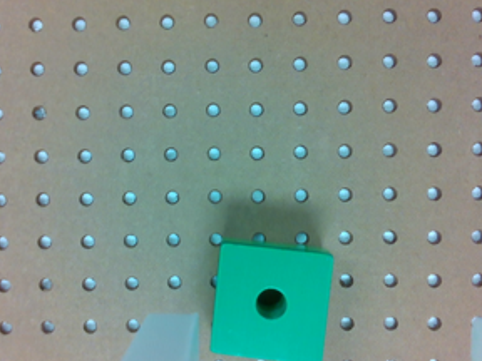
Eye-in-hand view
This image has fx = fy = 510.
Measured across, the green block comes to 0.058 m.
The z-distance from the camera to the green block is 0.271 m.
